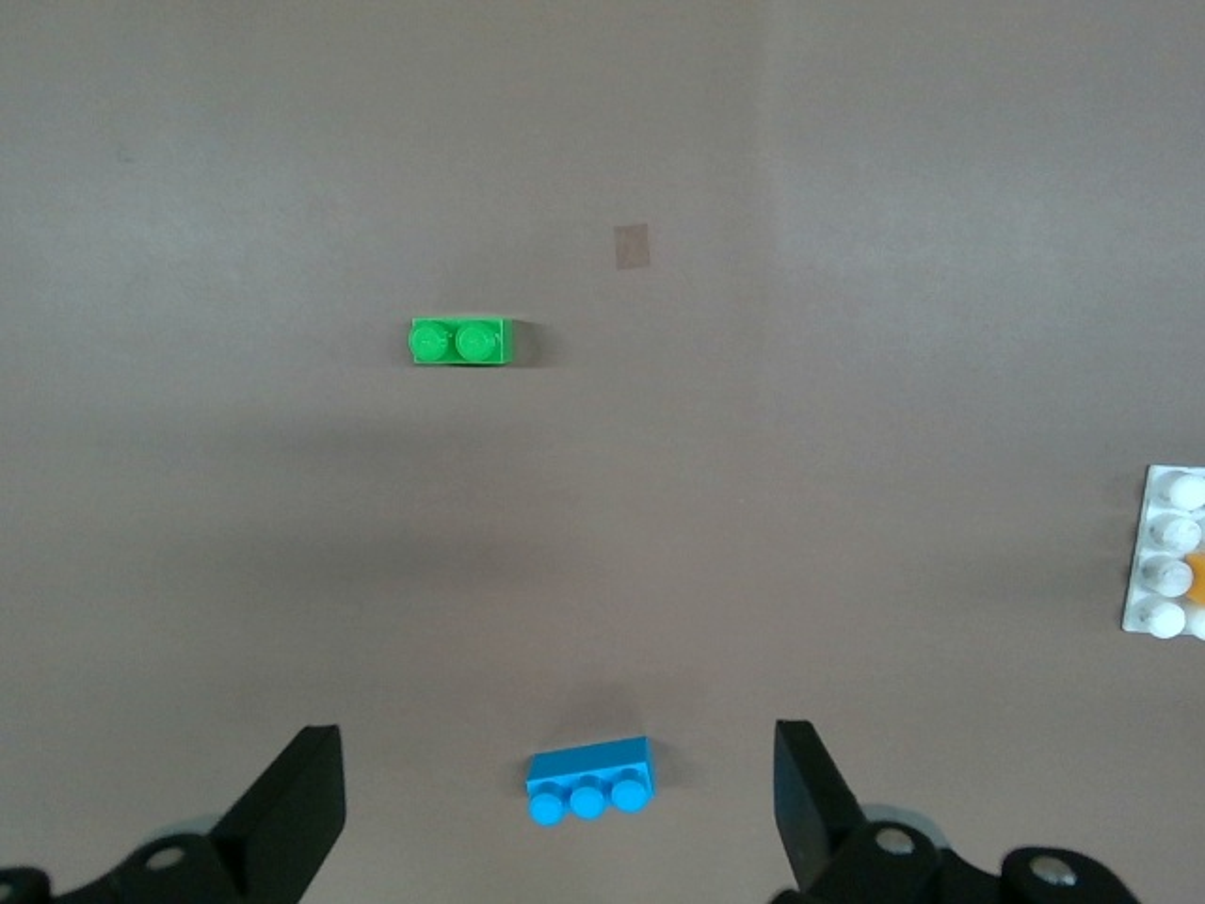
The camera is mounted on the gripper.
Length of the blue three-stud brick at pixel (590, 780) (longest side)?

10.0 cm

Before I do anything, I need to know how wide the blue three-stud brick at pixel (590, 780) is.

5.3 cm

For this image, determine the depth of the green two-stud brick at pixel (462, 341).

48.8 cm

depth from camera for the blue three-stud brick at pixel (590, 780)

55.6 cm

